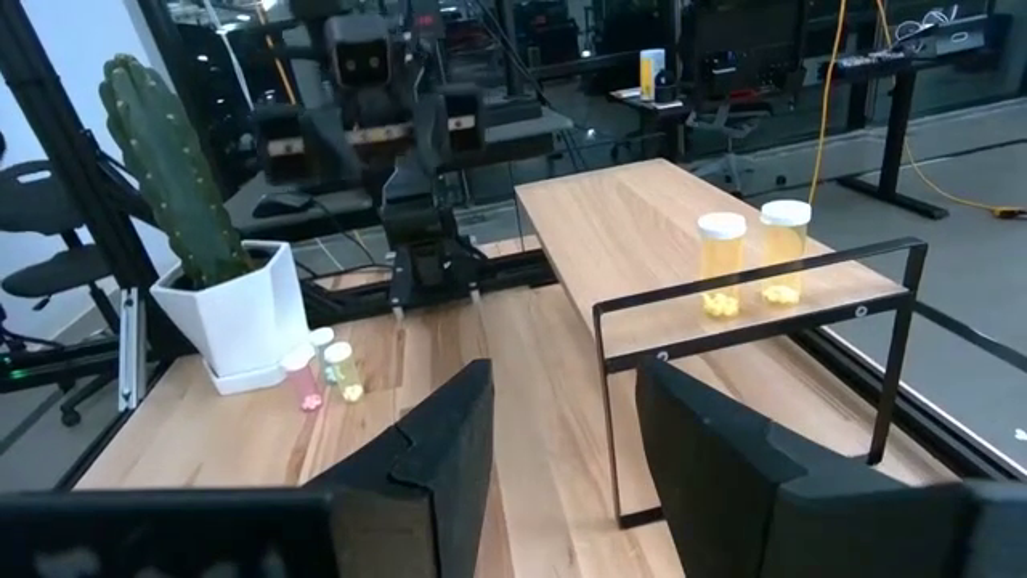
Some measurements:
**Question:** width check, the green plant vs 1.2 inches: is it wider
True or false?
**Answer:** true

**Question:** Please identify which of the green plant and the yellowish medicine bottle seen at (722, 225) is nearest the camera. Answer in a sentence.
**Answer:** Depth-wise, of the green plant and the yellowish medicine bottle seen at (722, 225), the nearer is the yellowish medicine bottle.

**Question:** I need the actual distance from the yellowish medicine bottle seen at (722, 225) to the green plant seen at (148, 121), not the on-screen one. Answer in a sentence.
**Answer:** Going straight from the yellowish medicine bottle seen at (722, 225) to the green plant seen at (148, 121) covers 19.6 inches.

